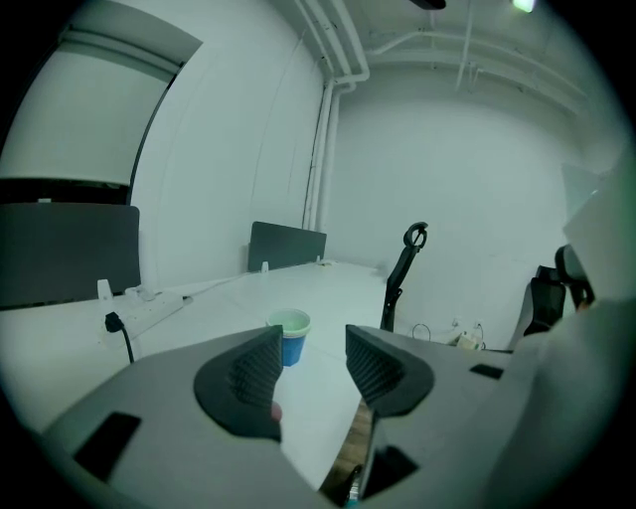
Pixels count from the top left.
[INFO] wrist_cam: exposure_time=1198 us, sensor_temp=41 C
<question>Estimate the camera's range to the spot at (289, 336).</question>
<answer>201 mm</answer>
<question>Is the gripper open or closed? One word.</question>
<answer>Open</answer>
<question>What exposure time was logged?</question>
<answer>1198 us</answer>
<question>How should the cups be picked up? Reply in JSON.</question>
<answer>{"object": "cups", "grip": "gentle pinch on the sides", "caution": "avoid squeezing hard or tipping them"}</answer>
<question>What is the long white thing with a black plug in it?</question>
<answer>A power strip</answer>
